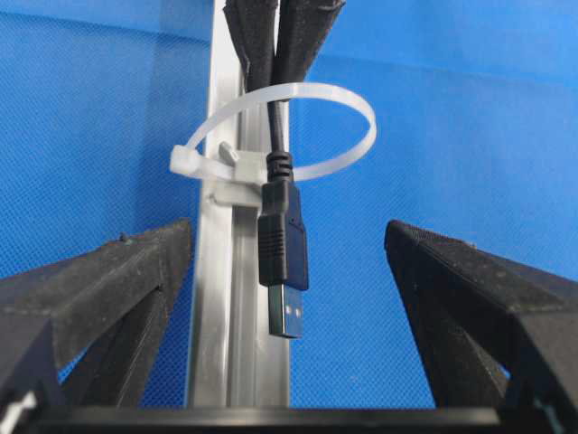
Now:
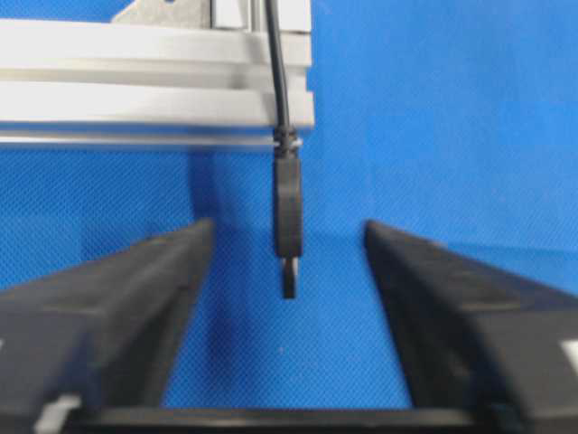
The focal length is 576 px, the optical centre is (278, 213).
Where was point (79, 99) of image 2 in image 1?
out of view
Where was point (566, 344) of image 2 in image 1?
moved
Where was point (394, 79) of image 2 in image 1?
out of view
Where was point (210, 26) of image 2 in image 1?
out of view
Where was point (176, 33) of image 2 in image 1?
out of view
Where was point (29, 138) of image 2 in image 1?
out of view
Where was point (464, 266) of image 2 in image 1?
on the gripper
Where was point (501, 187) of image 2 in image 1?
out of view
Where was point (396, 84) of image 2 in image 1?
out of view
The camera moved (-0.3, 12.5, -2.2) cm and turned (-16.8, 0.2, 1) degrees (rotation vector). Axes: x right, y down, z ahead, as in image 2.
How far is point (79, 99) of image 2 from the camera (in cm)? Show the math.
Same point in image 1: out of view, so can't triangulate
Estimated depth ~ 16.0 cm
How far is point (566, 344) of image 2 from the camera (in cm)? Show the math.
Same point in image 1: it moved, so can't triangulate
Estimated depth ~ 7.4 cm
